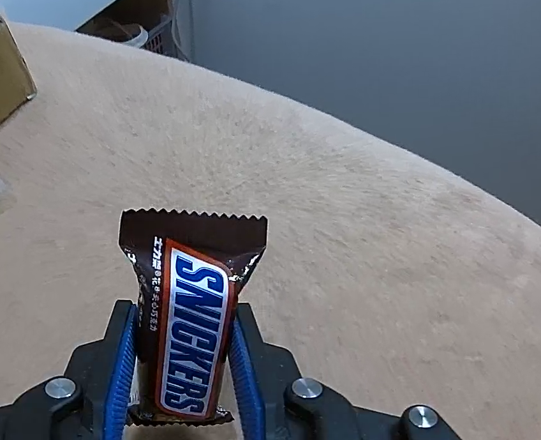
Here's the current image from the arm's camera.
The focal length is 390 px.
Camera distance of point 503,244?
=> The depth is 18.9 centimeters.
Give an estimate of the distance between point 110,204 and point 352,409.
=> 15.9 centimeters or so.
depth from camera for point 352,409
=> The camera is 7.6 centimeters from point 352,409.
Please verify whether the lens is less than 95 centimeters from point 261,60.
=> yep
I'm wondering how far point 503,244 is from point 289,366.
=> Just about 15.9 centimeters.
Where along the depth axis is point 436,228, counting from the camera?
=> I'd say 19.1 centimeters.
